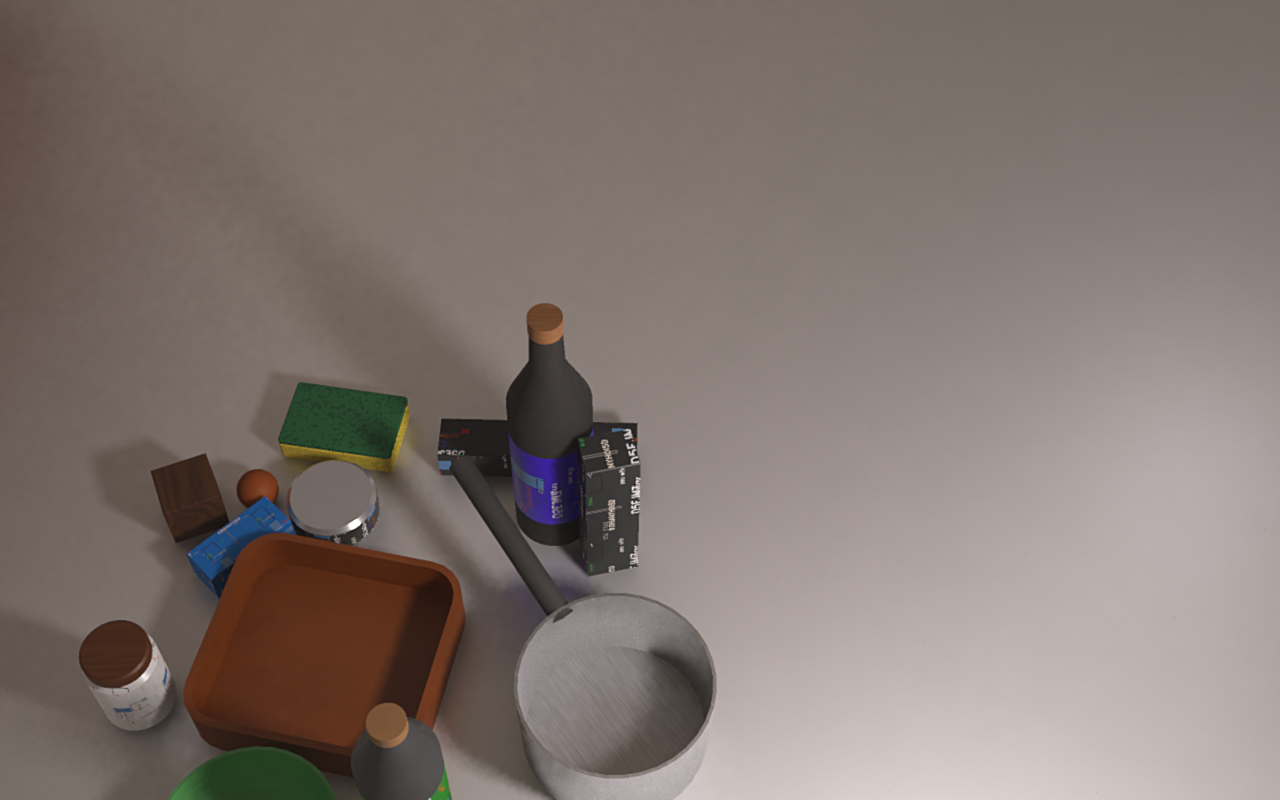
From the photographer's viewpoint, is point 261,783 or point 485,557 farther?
point 485,557

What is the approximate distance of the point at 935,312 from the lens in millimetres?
1671

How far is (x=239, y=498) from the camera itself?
1.492 m

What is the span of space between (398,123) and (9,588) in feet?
2.267

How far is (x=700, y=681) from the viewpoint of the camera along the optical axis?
4.505 feet

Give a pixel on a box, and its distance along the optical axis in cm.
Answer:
(232,541), 145.0 cm

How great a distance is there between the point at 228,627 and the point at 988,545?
2.349 feet

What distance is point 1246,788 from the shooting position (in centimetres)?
136.2

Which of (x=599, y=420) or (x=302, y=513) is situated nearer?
(x=302, y=513)

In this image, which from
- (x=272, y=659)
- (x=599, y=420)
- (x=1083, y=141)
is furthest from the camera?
(x=1083, y=141)

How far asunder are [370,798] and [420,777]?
0.145 ft

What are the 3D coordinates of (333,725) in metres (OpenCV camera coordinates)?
(-0.271, 0.287, 1.380)

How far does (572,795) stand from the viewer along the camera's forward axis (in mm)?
1311

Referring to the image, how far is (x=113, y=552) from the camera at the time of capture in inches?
58.37

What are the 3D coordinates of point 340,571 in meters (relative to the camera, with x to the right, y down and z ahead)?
(-0.281, 0.161, 1.465)

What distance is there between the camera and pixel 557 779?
1300 millimetres

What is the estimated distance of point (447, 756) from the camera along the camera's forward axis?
1368 mm

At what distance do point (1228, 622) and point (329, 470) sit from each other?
0.859m

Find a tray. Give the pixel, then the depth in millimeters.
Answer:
[322, 647], 1424 millimeters
